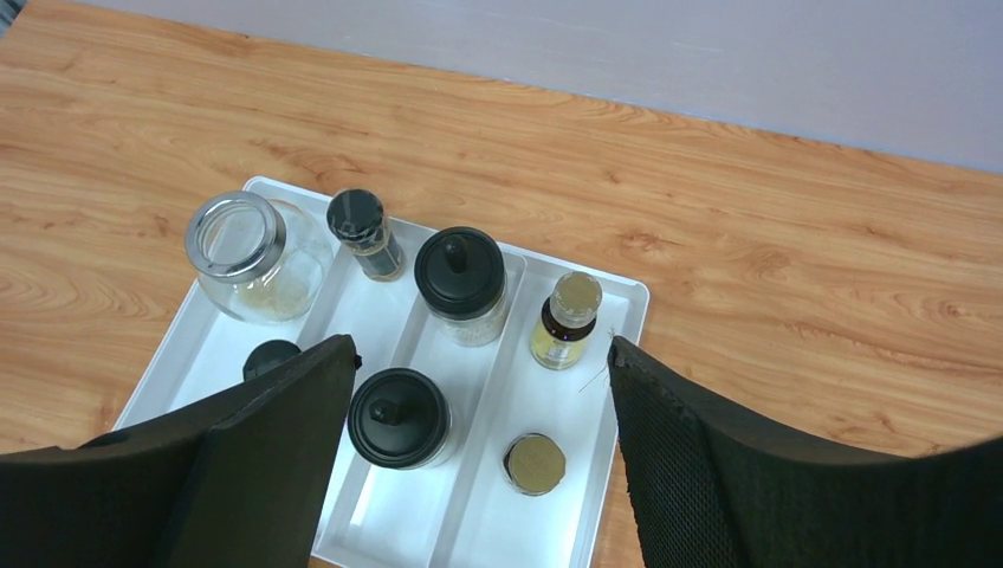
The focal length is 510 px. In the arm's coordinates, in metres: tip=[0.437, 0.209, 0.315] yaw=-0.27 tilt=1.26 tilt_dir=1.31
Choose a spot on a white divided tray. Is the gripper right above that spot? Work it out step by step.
White divided tray: at (444, 515)
Going straight down, the gripper lands at: (501, 441)
Error right in the image ≈ -0.045 m
Error up in the image ≈ -0.056 m
Image right, in the arm's axes = (cos(yaw), sin(yaw)) = (cos(-0.27), sin(-0.27)) = (0.964, -0.267)
Image up, in the arm's axes = (-sin(yaw), cos(yaw)) = (0.267, 0.964)
Move = error right × image right + error up × image up = -0.045 × (0.964, -0.267) + (-0.056) × (0.267, 0.964) = (-0.058, -0.042) m
Target = tip + move = (0.437, 0.209) + (-0.058, -0.042) = (0.379, 0.167) m
Length of the move = √((-0.058)² + (-0.042)²) = 0.072 m
Lined up (within 0.02 m)? 0.072 ≥ 0.02, so no
